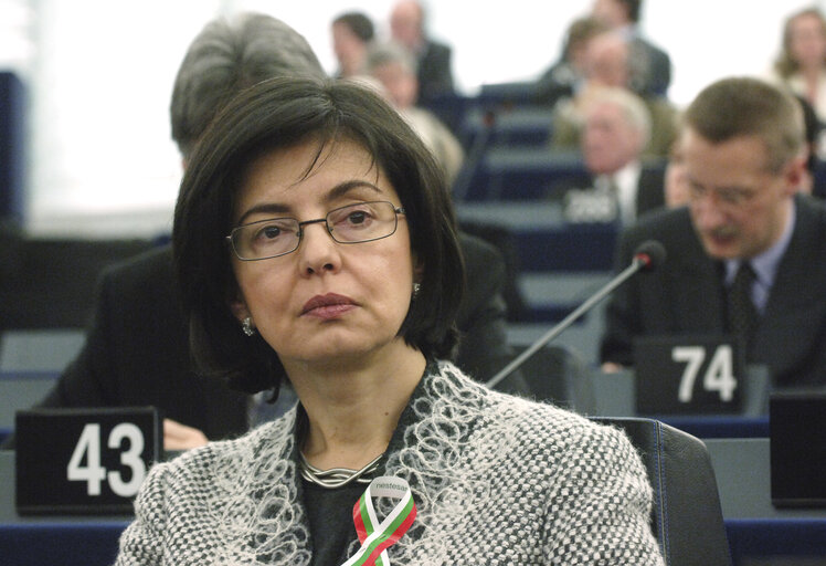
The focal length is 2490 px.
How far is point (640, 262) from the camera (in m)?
4.458
